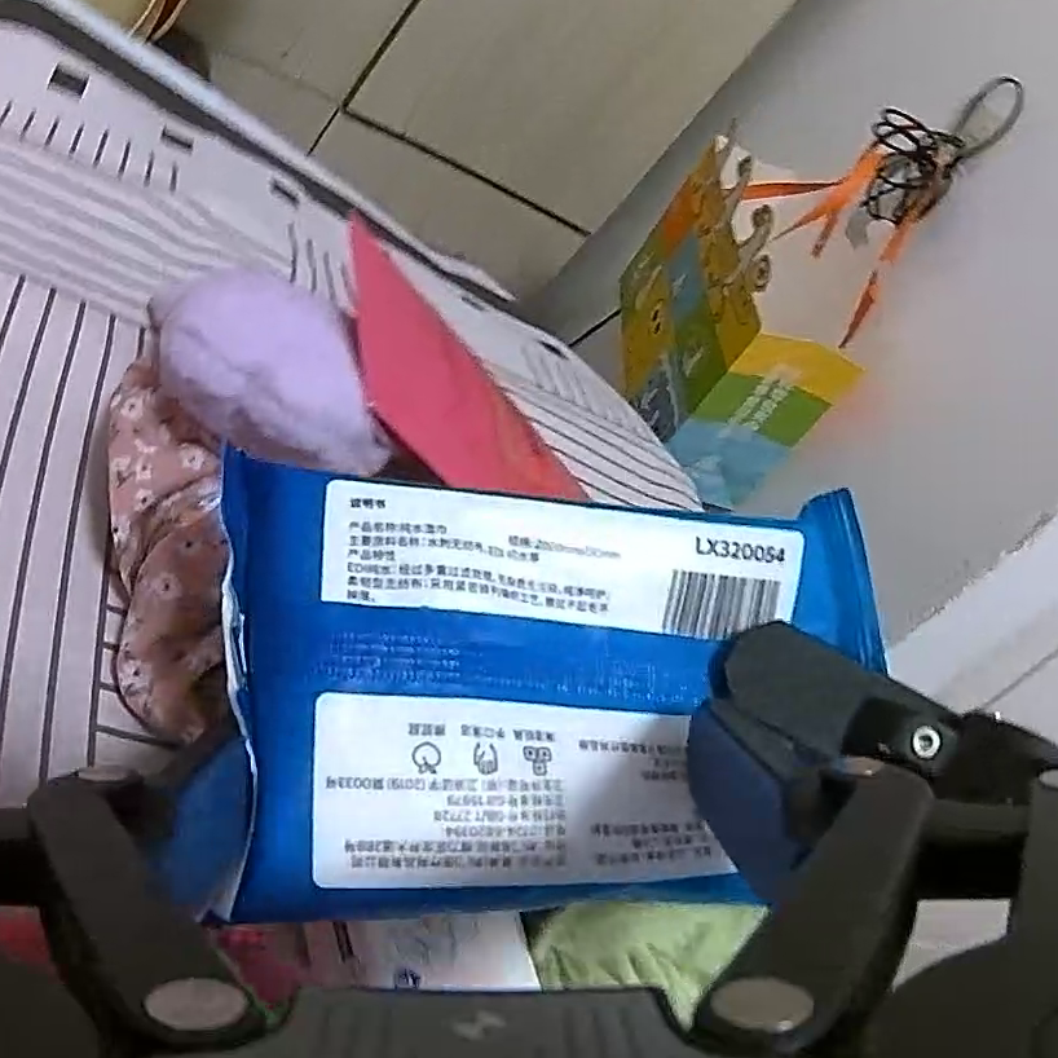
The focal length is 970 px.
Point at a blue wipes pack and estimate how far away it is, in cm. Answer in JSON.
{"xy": [464, 684], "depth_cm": 14.2}
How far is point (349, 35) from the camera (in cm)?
86.9
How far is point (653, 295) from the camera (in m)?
0.822
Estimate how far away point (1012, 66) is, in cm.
68.5
